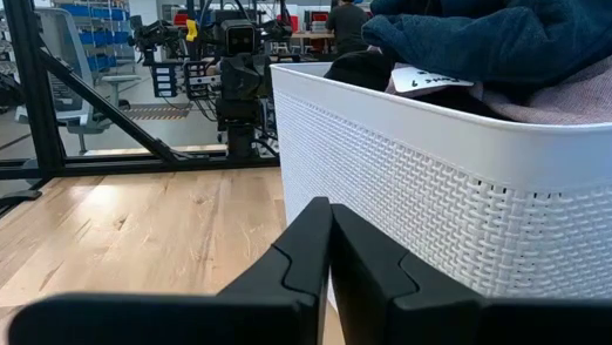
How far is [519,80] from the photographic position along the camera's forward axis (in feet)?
0.748

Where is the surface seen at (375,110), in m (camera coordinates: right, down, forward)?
(0.040, -0.036, 0.221)

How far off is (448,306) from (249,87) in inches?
27.12

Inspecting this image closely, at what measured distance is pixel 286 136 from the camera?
16.24 inches

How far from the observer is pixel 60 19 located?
2321 millimetres

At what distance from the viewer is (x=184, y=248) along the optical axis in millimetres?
474

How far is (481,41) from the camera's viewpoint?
22.6 cm

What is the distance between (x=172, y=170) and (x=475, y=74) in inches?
25.13

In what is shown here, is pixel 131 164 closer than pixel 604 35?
No

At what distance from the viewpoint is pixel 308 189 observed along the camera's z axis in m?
0.372

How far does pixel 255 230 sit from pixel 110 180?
1.181ft

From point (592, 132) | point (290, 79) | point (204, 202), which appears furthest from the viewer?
point (204, 202)

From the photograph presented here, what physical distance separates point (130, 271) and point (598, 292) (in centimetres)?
41.9

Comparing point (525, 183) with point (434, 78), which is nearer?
point (525, 183)

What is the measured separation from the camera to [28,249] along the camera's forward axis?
468mm

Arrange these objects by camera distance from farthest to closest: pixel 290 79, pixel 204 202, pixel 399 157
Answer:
1. pixel 204 202
2. pixel 290 79
3. pixel 399 157

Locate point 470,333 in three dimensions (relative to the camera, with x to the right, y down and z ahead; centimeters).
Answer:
(1.5, 1.5, 3.6)

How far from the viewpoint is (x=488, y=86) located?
0.832 ft

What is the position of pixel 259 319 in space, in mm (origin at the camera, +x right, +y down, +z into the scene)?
(-4, 13, 35)

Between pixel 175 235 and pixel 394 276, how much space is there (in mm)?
487

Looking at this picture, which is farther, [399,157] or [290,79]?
[290,79]

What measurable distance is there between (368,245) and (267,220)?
18.96 inches

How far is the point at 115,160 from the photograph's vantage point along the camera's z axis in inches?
30.07
